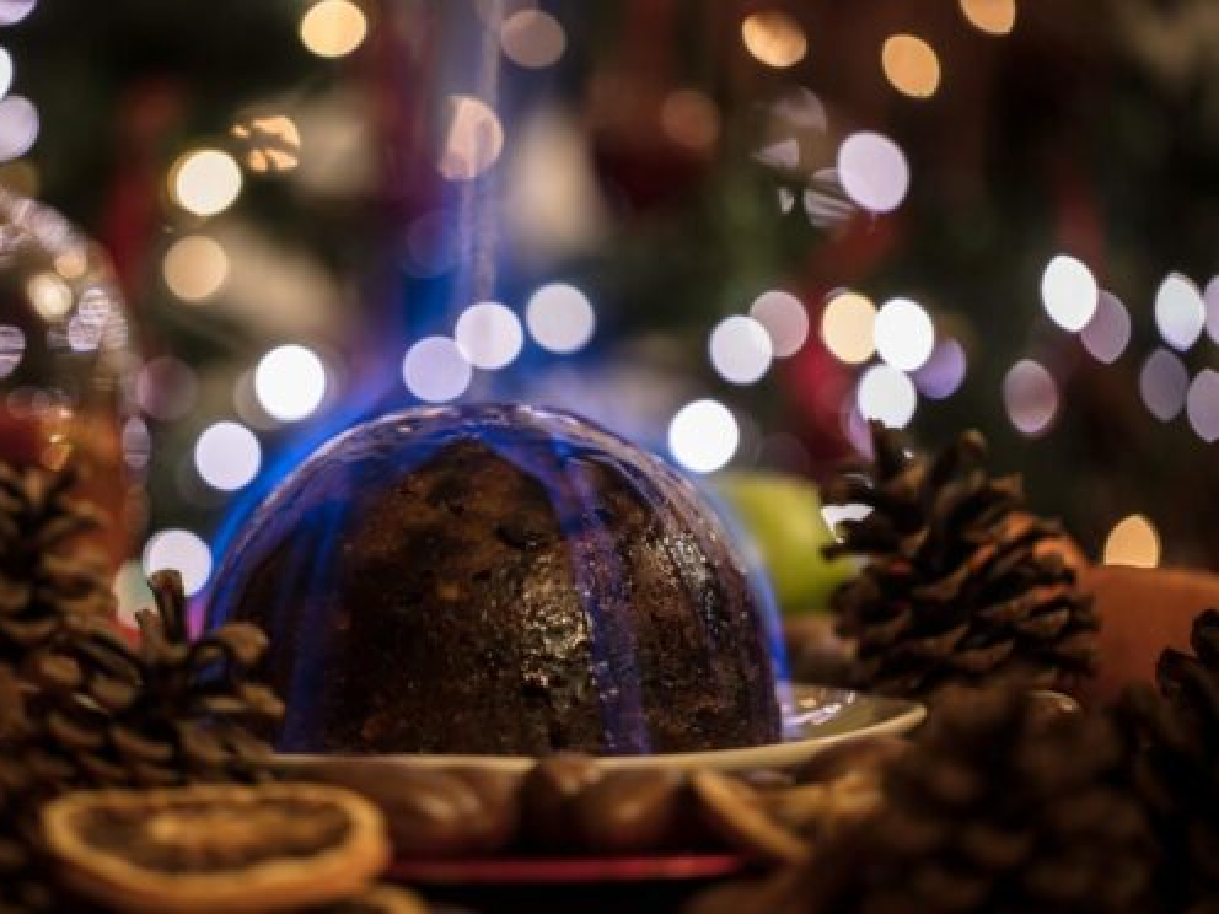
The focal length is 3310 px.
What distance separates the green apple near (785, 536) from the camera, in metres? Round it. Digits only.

1.19

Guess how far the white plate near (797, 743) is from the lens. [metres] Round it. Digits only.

0.74

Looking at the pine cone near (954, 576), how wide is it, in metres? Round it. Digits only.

0.07

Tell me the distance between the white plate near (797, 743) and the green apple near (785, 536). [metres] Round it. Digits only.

0.46

